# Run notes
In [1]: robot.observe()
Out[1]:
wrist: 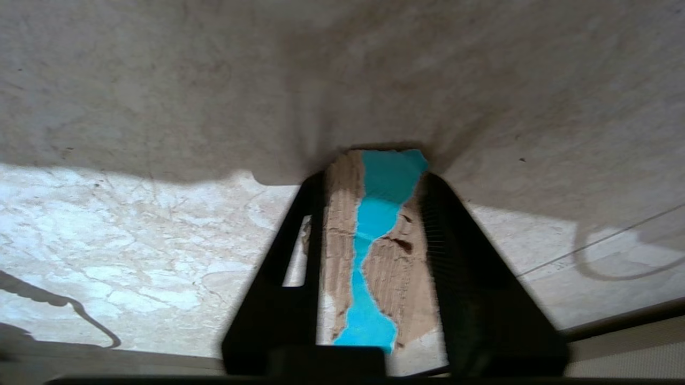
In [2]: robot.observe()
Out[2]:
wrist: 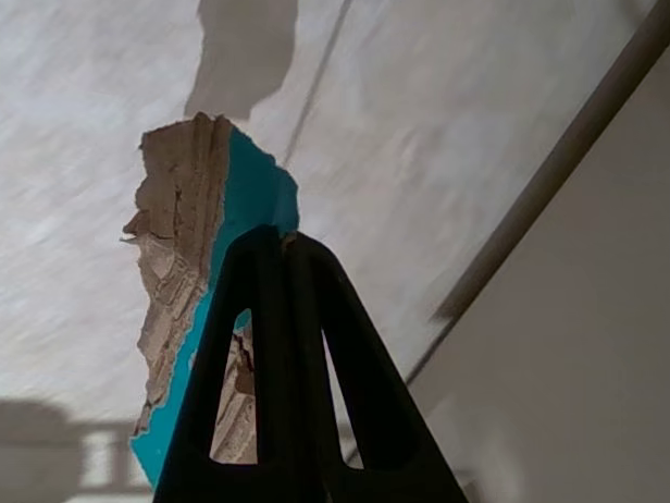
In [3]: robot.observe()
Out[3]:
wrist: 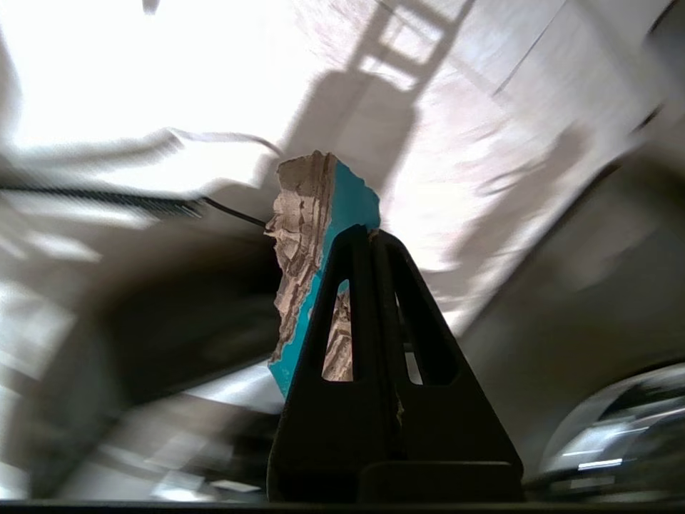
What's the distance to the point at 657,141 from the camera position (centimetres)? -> 82.4 cm
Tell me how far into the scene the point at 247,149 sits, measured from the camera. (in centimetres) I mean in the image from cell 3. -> 55.9 cm
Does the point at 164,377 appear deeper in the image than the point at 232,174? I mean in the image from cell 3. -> no
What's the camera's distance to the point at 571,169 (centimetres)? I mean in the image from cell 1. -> 12.3 cm
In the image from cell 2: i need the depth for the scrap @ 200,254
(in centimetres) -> 14.8 cm
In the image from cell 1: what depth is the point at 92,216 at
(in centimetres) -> 14.3 cm
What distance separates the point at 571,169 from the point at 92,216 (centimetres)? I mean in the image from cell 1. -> 18.6 cm
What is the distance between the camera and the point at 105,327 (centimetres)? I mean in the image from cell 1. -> 26.5 cm
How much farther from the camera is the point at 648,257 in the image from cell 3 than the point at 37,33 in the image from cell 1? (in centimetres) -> 71.5 cm
